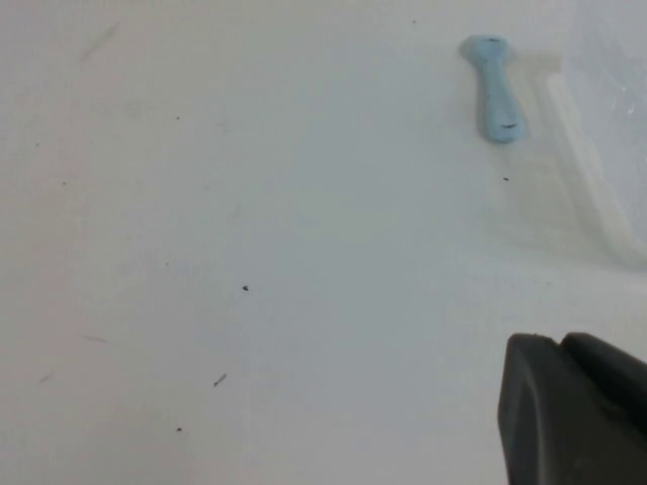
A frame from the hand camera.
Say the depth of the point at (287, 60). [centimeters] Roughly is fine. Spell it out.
forty-six centimetres
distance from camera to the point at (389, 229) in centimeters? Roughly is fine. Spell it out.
thirty-three centimetres
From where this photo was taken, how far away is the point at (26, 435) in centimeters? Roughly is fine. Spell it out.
twenty-five centimetres
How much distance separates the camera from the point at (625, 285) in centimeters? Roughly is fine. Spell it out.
thirty centimetres
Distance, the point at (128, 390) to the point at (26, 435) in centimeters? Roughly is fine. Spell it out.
four centimetres
